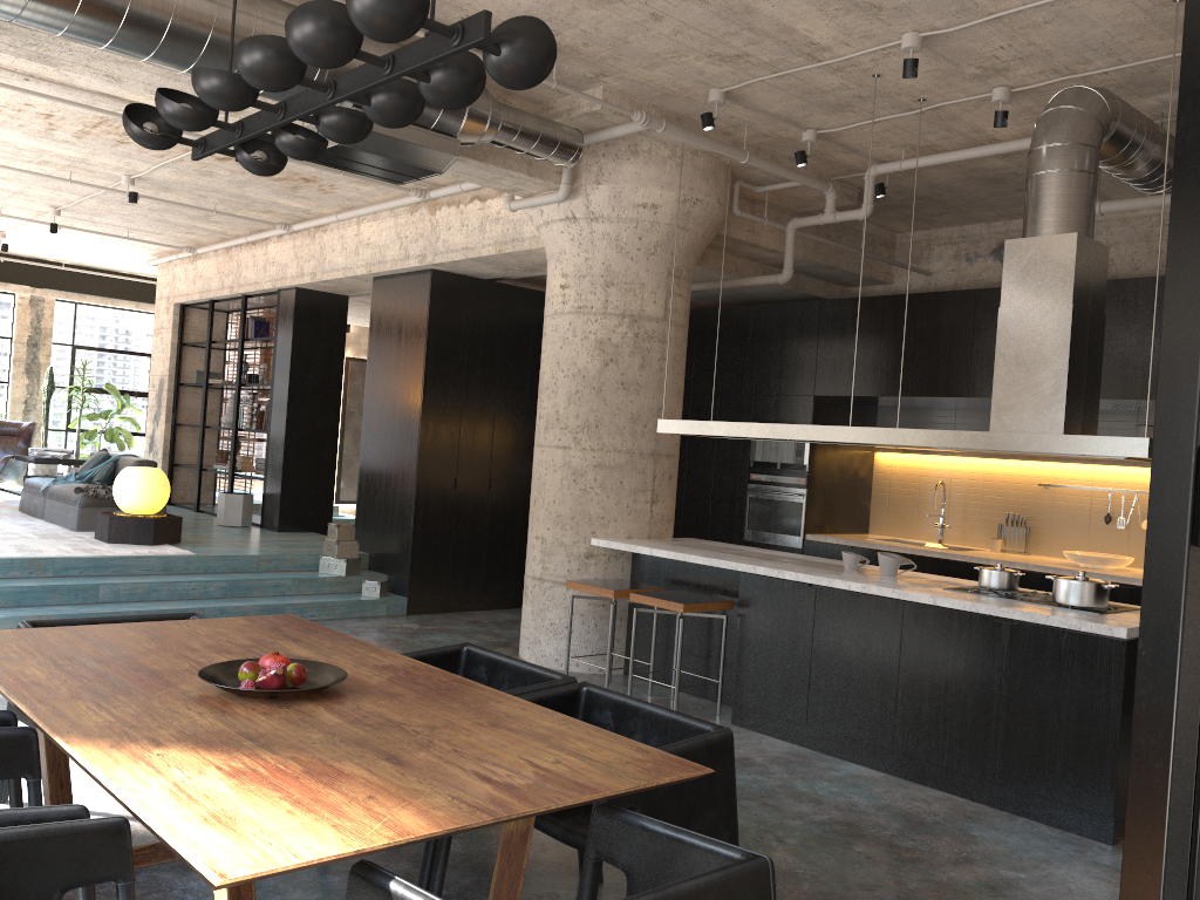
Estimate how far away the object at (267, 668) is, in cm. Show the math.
Edges: (238, 670), (286, 670)
Real size ≈ 14.8 cm
Apparent size = 286 - 238 = 48 px
Focal length ≈ 1040 px
Depth = focal length * real size / apparent size = 1040 * 14.8 / 48 = 320.7 cm
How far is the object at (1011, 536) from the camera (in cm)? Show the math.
Edges: (1013, 513), (1013, 551)
Real size ≈ 31.8 cm
Apparent size = 551 - 513 = 38 px
Depth = focal length * real size / apparent size = 1040 * 31.8 / 38 = 870.3 cm
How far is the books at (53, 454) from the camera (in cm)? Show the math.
Edges: (29, 453), (73, 454)
Real size ≈ 48.9 cm
Apparent size = sqrt((73 - 29)^2 + (454 - 453)^2) = 44 px
Depth = focal length * real size / apparent size = 1040 * 48.9 / 44 = 1155.8 cm
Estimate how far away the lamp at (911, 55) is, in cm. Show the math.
Edges: (911, 31), (911, 78)
Real size ≈ 24.1 cm
Apparent size = 78 - 31 = 47 px
Depth = focal length * real size / apparent size = 1040 * 24.1 / 47 = 533.3 cm
